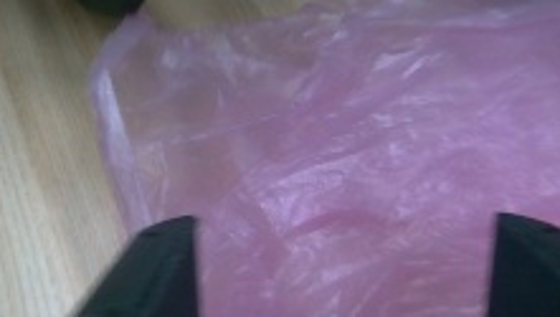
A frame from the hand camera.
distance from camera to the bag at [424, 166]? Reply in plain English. In this image, the depth of the bag at [424, 166] is roughly 150 millimetres.
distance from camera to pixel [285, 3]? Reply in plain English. In this image, the depth of pixel [285, 3] is roughly 196 millimetres.
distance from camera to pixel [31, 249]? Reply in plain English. In this image, the depth of pixel [31, 249] is roughly 147 millimetres.
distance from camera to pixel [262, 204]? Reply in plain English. In this image, the depth of pixel [262, 204] is roughly 145 millimetres.
